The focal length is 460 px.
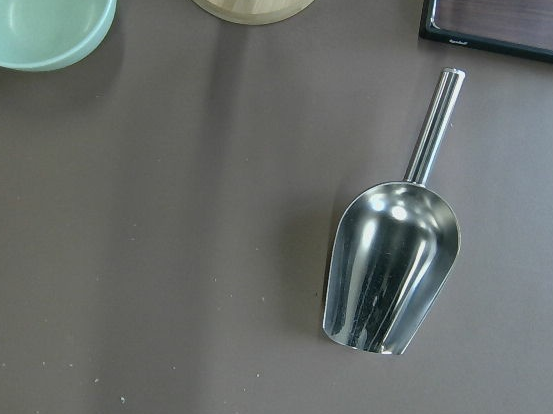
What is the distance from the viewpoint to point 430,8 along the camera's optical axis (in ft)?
1.317

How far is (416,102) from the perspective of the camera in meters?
0.407

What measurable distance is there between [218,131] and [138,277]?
0.465 ft

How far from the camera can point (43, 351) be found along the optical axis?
38.9cm

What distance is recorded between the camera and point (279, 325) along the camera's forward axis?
0.397 meters

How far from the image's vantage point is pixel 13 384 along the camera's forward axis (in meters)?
0.387

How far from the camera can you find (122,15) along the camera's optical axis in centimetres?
40.1

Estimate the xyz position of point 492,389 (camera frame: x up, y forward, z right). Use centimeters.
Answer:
(-15.8, 40.2, 18.6)

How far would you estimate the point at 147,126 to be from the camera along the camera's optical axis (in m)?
0.398

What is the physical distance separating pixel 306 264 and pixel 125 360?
0.171 m

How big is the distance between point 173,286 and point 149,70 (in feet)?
0.616

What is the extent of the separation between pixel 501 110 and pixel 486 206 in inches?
3.45

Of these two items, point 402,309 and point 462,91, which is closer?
point 402,309

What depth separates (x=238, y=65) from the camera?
403 millimetres

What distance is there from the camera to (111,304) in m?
0.393

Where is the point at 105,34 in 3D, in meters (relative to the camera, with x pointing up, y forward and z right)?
(0.150, 0.400, -0.149)

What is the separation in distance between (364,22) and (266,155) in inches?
5.87

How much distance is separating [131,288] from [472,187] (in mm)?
308

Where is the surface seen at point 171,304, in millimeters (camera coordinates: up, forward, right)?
(-82, 394, -89)
